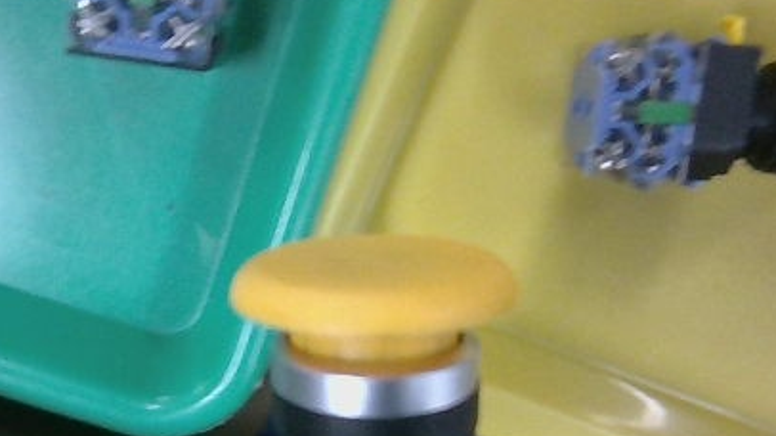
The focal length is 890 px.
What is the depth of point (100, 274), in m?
0.244
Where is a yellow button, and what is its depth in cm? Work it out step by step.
Pixel: (360, 297)
Edge pixels: (232, 299), (513, 299)
Span in the image = 513 - 232 = 281 px
Real span ≈ 4.3 cm
Distance = focal length × real span / span in the image = 890 × 4.3 / 281 = 13.6 cm
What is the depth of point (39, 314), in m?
0.240
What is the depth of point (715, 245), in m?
0.248
